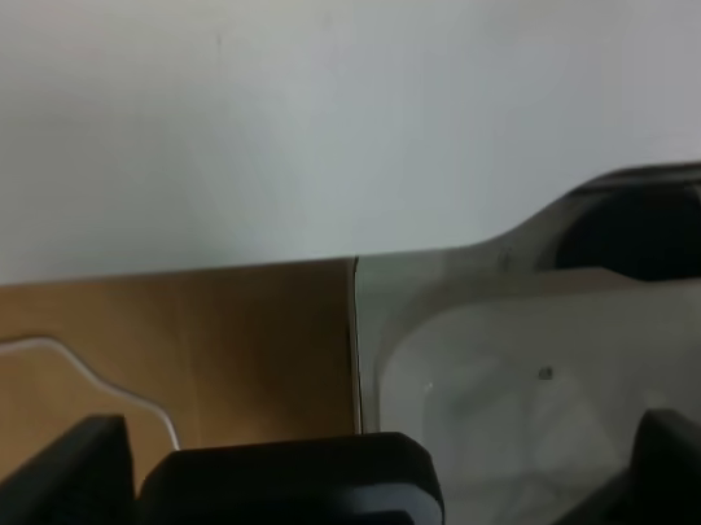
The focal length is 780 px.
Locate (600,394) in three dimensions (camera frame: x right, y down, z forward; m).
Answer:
(0.189, 0.100, 0.592)

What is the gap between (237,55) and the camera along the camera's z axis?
10.10 inches

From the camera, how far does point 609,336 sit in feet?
1.918

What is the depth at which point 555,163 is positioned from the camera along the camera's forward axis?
0.281 m

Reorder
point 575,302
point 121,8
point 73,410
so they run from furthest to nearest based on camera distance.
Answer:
1. point 575,302
2. point 73,410
3. point 121,8

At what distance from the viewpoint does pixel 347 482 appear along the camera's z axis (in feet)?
0.898

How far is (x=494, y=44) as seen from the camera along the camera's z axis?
10.28 inches

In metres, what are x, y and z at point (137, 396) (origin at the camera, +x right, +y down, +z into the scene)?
(-0.092, 0.058, 0.341)

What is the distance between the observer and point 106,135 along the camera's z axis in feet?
0.871

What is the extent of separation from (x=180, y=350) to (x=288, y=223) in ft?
0.295

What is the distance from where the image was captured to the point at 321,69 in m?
0.260

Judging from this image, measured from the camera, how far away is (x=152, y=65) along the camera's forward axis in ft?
0.840

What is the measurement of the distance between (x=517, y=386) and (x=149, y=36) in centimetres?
41.9

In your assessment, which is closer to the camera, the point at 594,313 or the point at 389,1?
the point at 389,1

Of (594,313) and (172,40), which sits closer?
(172,40)

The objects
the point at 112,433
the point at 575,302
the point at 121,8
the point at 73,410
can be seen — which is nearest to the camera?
the point at 112,433

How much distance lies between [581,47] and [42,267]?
0.203m

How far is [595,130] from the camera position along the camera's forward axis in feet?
0.908

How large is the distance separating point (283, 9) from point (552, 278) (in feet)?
1.343

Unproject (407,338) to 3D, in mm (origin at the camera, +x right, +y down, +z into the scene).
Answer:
(42, 57, 578)

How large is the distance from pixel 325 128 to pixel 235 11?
4.7 centimetres

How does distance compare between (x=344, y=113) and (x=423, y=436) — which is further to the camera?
(x=423, y=436)

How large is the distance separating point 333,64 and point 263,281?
0.105 m
